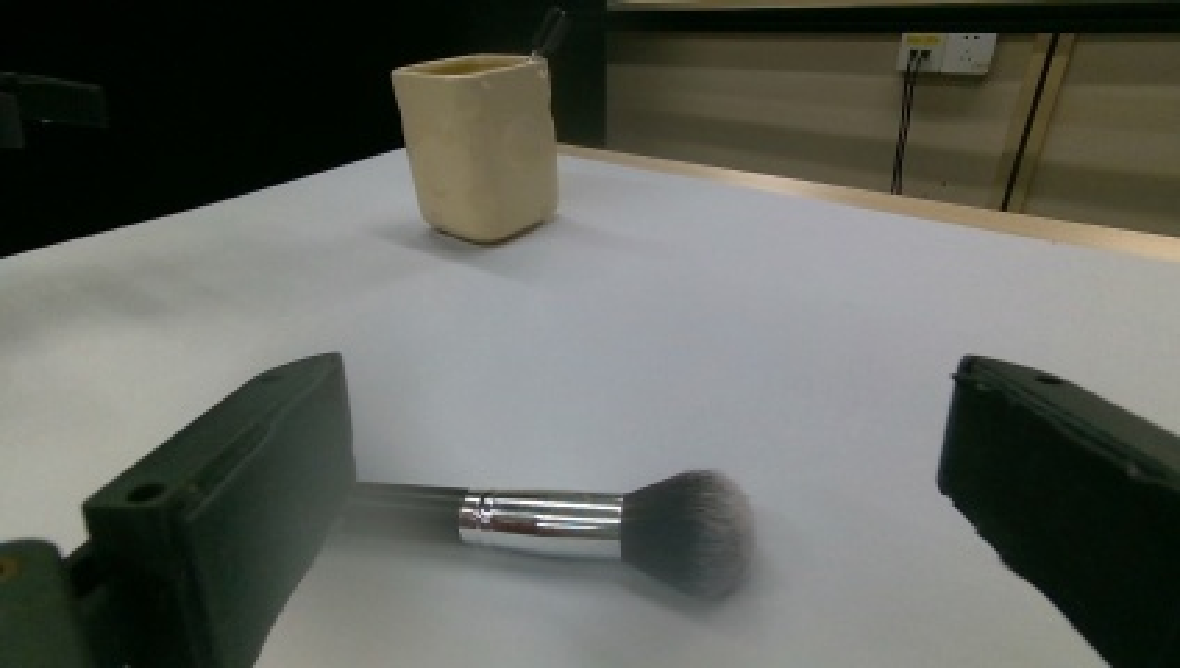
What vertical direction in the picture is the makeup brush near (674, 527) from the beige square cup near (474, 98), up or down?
Down

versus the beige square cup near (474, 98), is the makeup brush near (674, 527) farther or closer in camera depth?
Closer

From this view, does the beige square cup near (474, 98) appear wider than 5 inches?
No

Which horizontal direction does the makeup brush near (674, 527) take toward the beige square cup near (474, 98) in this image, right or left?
Left

